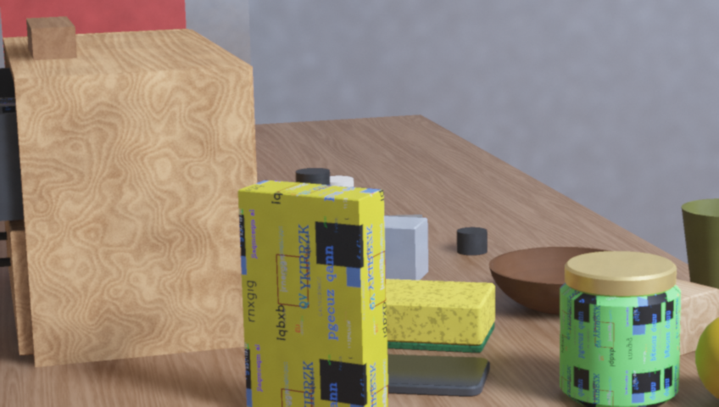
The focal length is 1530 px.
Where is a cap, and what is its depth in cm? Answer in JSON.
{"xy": [471, 241], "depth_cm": 155.5}
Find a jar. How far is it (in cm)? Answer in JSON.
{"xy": [620, 330], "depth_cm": 108.2}
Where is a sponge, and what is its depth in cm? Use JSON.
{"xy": [439, 315], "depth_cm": 124.1}
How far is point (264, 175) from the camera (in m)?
2.004
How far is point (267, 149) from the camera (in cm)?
219.8
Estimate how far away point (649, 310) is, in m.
1.080
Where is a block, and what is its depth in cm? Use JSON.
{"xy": [51, 38], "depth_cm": 131.6}
